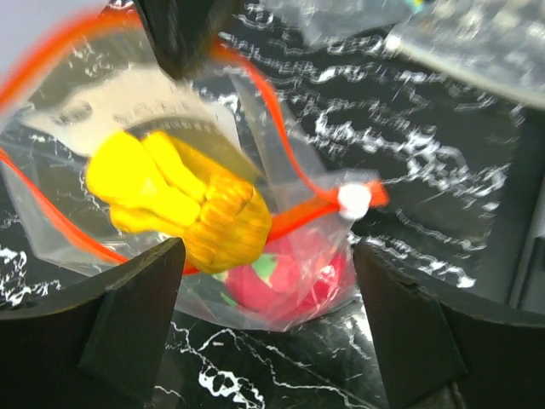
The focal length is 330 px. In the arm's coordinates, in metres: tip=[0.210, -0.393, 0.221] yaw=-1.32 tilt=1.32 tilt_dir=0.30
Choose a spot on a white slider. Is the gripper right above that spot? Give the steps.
White slider: at (354, 195)
Going straight down, the gripper lands at: (311, 314)
Gap right in the image ≈ 0.040 m
Gap up in the image ≈ 0.027 m
Image right, in the arm's axes = (cos(yaw), sin(yaw)) = (cos(-1.32), sin(-1.32)) = (0.248, -0.969)
Image up, in the arm's axes = (-sin(yaw), cos(yaw)) = (0.969, 0.248)
Move = gap right * image right + gap up * image up = 0.040 * (0.248, -0.969) + 0.027 * (0.969, 0.248) = (0.036, -0.032) m
New position = tip + move = (0.210, -0.393) + (0.036, -0.032) = (0.246, -0.425) m
Length of the move = sqrt(0.036^2 + (-0.032)^2) = 0.048 m
Lined up (within 0.02 m)? 0.048 >= 0.02, so no
